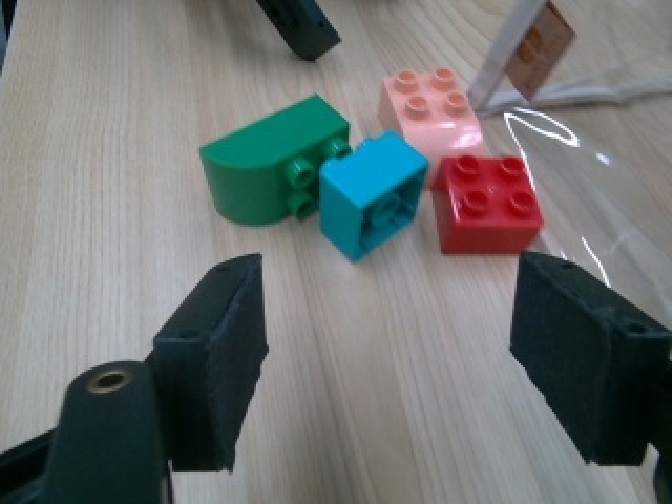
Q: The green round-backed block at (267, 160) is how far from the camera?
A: About 14.5 centimeters.
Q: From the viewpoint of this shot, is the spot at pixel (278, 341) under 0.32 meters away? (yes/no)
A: Yes
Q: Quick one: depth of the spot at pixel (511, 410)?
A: 13.6 centimeters from the camera.
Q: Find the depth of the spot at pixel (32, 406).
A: Looks like 13.3 centimeters.
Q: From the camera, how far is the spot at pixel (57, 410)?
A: The camera is 13.3 centimeters from the spot at pixel (57, 410).
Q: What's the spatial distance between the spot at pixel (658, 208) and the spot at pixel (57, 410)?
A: ~22.6 centimeters
